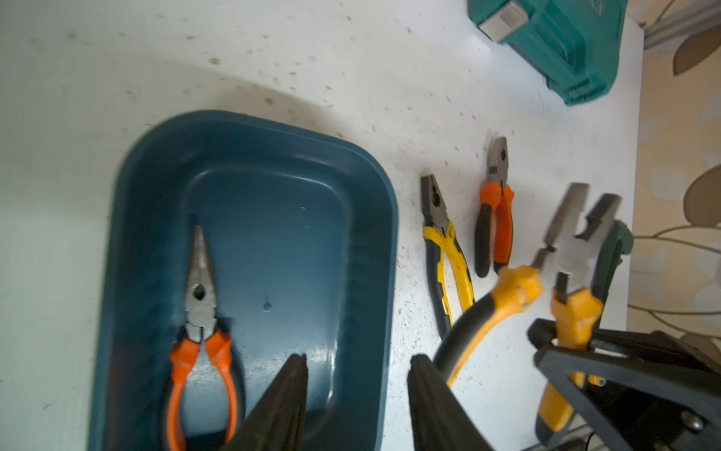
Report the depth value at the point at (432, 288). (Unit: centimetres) Around 27.6 cm
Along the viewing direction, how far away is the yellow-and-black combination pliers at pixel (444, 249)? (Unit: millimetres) Around 281 mm
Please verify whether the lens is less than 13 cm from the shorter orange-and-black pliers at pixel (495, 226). No
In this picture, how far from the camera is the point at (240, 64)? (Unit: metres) Around 0.203 m
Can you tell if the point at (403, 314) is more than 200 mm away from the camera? Yes
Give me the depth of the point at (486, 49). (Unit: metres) Around 0.318 m
